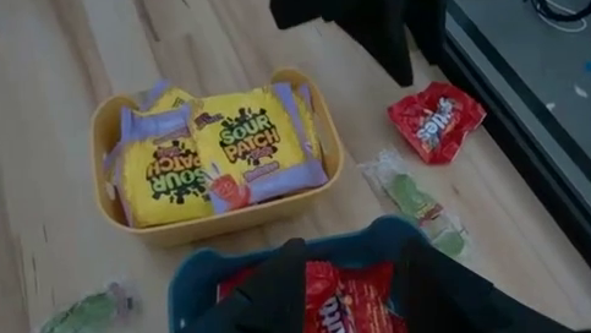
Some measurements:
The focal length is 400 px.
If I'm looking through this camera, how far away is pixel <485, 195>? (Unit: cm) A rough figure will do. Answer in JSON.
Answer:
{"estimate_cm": 33}
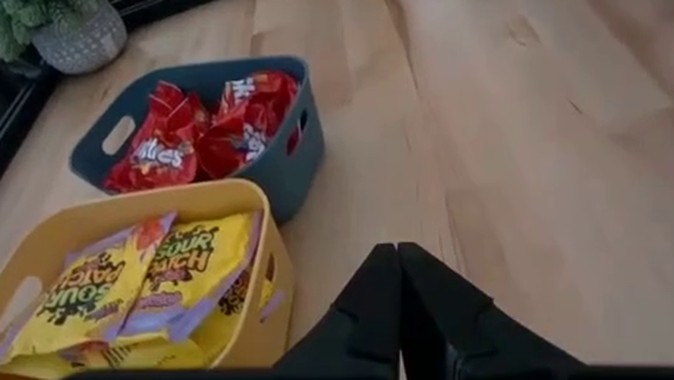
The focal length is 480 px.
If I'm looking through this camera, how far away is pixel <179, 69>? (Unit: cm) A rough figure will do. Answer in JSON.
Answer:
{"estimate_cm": 34}
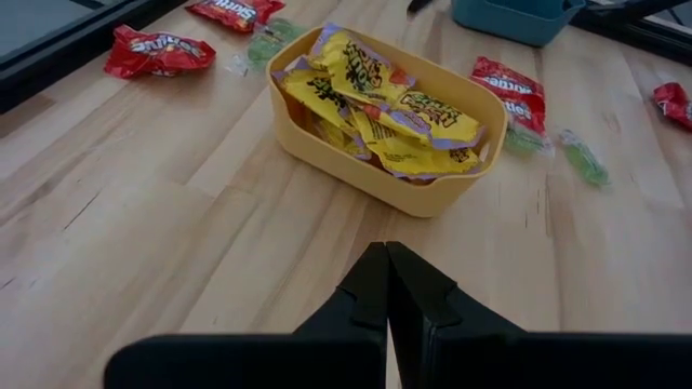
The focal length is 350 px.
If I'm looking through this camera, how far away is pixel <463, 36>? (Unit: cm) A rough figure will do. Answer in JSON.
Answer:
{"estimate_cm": 44}
